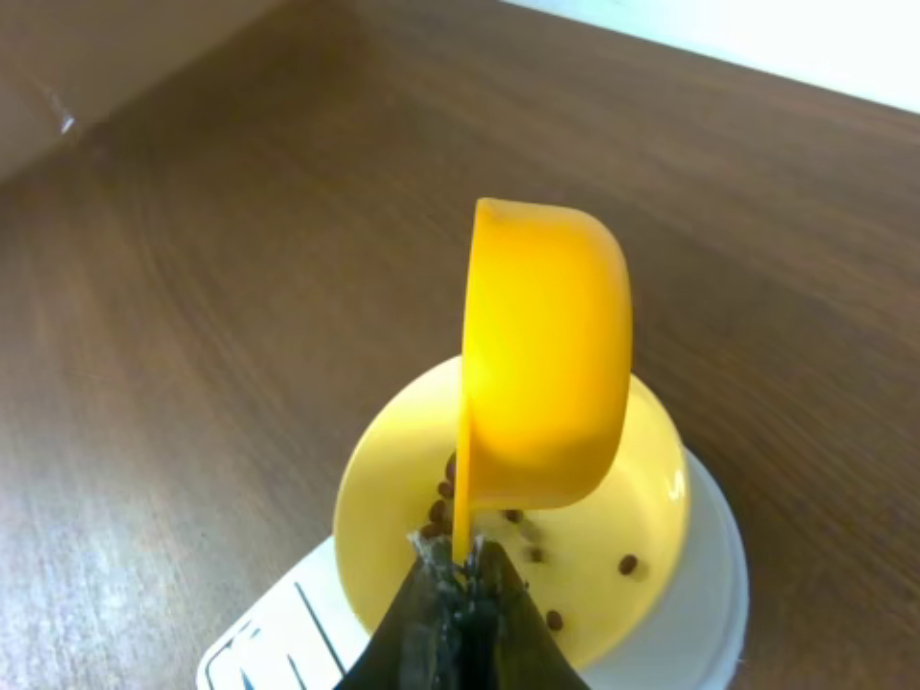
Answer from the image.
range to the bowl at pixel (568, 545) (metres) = 0.23
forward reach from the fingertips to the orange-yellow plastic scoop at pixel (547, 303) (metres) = 0.02
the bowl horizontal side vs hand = right
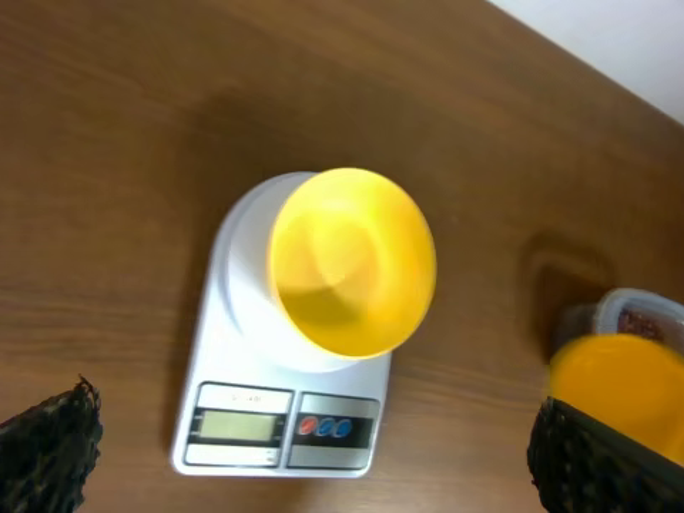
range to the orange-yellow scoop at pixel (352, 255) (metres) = 0.34
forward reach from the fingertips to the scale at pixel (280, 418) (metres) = 0.17
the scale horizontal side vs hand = left
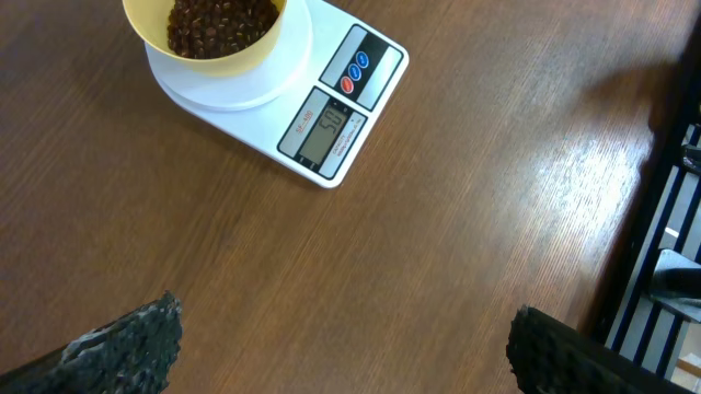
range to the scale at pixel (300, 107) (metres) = 0.31
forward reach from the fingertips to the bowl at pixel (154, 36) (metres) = 0.22
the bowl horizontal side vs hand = left
